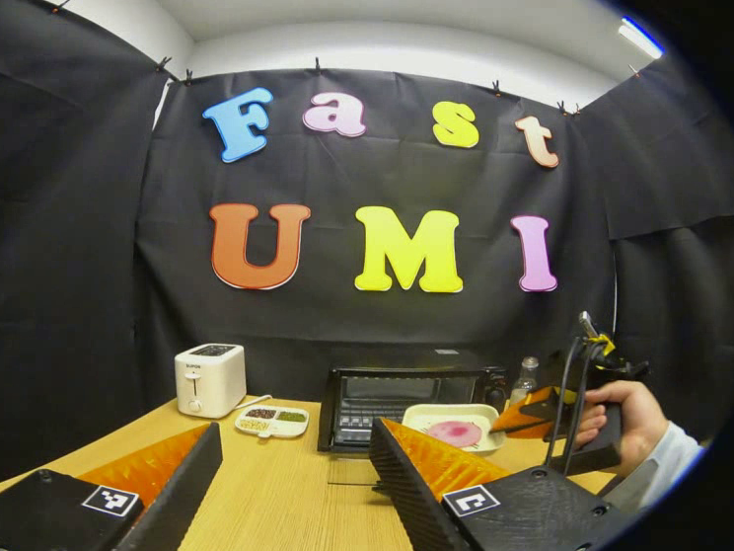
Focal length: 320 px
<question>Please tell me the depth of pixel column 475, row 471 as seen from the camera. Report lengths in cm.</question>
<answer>8.7 centimeters</answer>
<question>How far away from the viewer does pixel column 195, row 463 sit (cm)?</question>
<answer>8.6 centimeters</answer>
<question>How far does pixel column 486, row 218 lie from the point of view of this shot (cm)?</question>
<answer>99.2 centimeters</answer>
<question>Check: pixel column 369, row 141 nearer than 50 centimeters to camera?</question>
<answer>no</answer>
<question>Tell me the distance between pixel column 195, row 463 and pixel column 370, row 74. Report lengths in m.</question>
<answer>1.395 meters</answer>
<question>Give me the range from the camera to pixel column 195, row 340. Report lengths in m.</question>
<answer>0.814 meters</answer>
